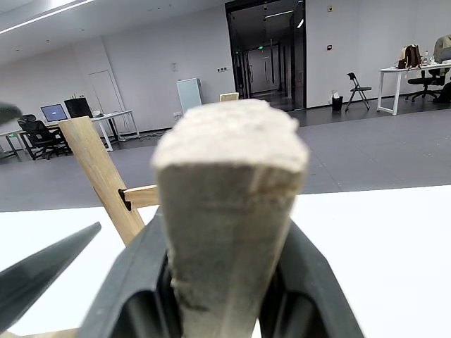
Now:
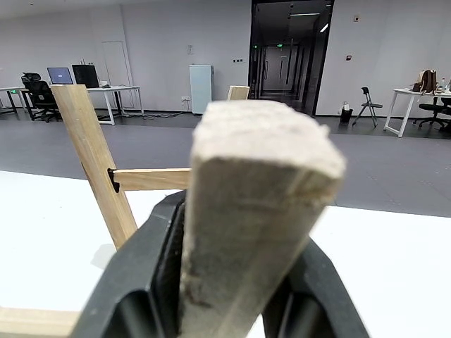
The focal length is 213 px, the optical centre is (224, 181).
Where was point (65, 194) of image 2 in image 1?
[74, 223]
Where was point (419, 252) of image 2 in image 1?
[419, 223]
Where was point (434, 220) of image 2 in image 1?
[431, 190]
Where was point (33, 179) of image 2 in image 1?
[42, 215]
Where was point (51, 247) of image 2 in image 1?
[67, 274]
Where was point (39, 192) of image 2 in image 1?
[49, 226]
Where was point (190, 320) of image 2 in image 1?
moved
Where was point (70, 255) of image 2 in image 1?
[86, 279]
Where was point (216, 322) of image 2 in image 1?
moved
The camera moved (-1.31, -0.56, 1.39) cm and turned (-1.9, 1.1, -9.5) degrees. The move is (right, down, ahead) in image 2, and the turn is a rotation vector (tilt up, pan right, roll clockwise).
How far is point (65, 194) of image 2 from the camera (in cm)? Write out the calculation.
Match in image 1: (74, 223)
Lens distortion: small
With the camera's turn undone = (74, 223) rotated by (1.9, -1.1, 9.5) degrees = (64, 190)
Shift in y = 190 - 194 = -4 px, too small to triangulate
Depth by eye ≈ 40.7 cm
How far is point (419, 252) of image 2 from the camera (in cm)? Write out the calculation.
Match in image 1: (419, 223)
Lens distortion: small
With the camera's turn undone = (419, 223) rotated by (1.9, -1.1, 9.5) degrees = (401, 246)
Shift in x = 401 - 419 = -18 px
Pixels from centre = 401 - 224 = 177 px
Depth = (focal length * move right - pixels from centre * move ahead) / shift = (213 * (-1.31) - 177 * 1.39) / (-18) = (-279.03 - 246.03) / (-18) = -525.06 / (-18) = 29.2 cm
